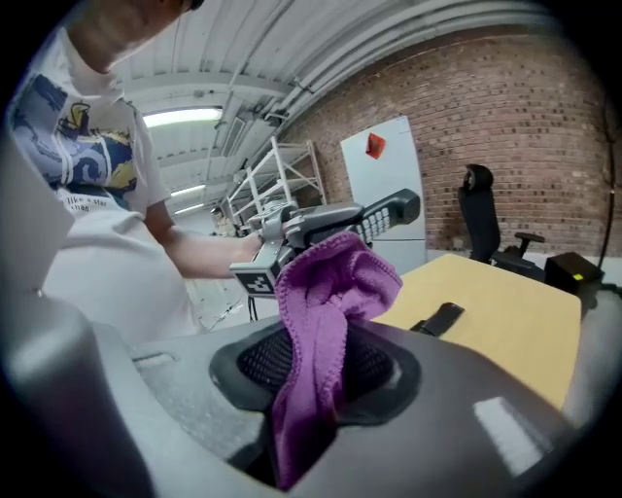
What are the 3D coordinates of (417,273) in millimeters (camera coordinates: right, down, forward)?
(395, 100, 493)

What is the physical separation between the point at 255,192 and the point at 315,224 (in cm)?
242.2

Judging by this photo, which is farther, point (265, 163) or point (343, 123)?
point (265, 163)

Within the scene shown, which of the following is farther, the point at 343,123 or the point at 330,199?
the point at 330,199

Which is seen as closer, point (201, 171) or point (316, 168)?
point (316, 168)

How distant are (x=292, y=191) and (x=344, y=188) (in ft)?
3.181

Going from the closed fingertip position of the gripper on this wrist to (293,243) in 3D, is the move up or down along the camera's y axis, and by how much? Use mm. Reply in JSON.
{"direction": "up", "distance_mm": 58}

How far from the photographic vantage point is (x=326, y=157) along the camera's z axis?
1774mm

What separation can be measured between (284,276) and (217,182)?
209.07 inches

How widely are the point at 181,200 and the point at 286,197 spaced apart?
156.81 inches

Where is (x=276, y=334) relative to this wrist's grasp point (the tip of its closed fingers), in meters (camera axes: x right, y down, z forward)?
(-0.015, -0.003, -0.029)

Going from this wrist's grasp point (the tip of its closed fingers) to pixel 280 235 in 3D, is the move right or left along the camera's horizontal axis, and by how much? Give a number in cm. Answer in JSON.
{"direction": "left", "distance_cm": 3.7}

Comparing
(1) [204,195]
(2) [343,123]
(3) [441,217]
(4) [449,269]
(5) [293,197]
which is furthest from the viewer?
(1) [204,195]

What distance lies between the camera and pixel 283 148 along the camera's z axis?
1562 millimetres

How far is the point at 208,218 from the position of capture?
456.9 centimetres

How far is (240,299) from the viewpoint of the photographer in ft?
6.779

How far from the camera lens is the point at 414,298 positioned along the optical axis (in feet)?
1.262

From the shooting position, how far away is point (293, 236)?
19.8 cm

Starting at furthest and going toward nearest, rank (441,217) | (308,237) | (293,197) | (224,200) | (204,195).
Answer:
(224,200)
(204,195)
(293,197)
(441,217)
(308,237)

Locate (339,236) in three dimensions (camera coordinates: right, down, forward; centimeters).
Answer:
(1.6, -0.7, 9.2)

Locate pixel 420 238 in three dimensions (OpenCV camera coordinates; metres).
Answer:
(0.707, -0.059, 0.858)

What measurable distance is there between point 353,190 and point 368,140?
1.229 feet

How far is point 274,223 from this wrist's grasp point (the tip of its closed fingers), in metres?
0.127

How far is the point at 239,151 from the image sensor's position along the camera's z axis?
2.407 metres

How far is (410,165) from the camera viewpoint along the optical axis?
733mm

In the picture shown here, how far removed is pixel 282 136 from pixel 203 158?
5.658 ft

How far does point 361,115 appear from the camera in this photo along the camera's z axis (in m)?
1.239
